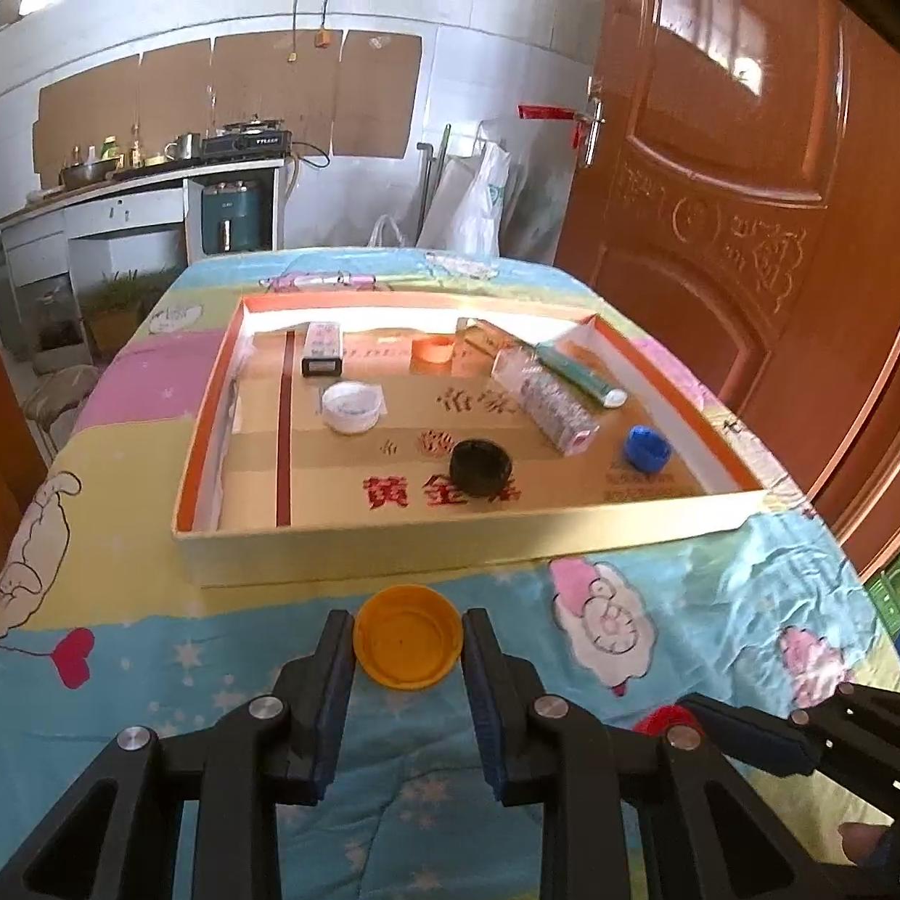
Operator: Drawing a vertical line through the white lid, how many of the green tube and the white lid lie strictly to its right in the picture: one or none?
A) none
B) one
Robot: B) one
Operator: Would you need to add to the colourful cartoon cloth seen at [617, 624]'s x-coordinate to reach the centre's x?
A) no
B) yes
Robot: A) no
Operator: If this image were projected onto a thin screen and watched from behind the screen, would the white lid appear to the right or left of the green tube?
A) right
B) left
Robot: A) right
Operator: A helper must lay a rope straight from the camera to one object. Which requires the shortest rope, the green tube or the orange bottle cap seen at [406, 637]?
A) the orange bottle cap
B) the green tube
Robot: A) the orange bottle cap
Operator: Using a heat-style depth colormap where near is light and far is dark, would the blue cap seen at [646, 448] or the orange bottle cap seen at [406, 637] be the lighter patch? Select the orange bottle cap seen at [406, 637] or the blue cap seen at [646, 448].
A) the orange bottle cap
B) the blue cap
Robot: A) the orange bottle cap
